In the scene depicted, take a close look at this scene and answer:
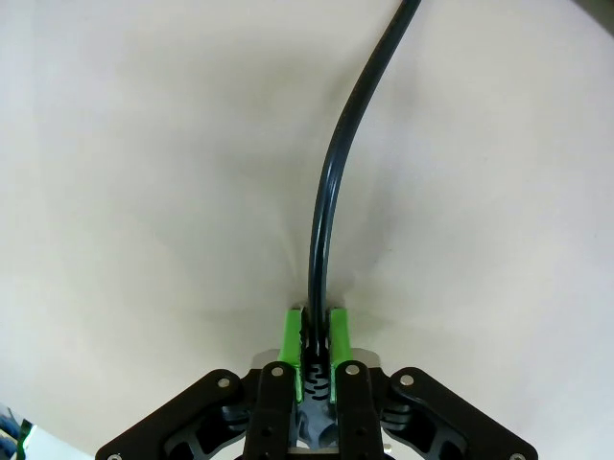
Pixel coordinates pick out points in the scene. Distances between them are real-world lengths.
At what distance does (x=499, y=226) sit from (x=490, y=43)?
3.08 inches

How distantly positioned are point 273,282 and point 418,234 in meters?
0.06

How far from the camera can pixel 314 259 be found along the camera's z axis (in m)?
0.12

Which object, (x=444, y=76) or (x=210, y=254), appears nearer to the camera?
(x=444, y=76)

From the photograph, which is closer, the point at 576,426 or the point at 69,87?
the point at 69,87

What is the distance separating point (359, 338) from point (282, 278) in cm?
4.7

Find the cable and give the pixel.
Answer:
[321,212]

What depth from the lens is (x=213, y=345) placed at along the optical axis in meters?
0.16

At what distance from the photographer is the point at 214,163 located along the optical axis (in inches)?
5.18

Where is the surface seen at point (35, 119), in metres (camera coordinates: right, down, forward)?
(-0.132, -0.058, 0.125)

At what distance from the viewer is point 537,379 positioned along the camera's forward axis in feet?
0.54

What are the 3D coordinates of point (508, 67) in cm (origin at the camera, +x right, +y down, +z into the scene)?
(8.3, -7.0, 11.4)

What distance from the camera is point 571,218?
133mm

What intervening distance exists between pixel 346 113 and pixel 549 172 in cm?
9.6

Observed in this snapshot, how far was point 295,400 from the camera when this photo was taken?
3.74 inches

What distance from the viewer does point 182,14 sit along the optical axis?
0.11m

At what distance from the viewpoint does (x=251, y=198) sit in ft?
0.45
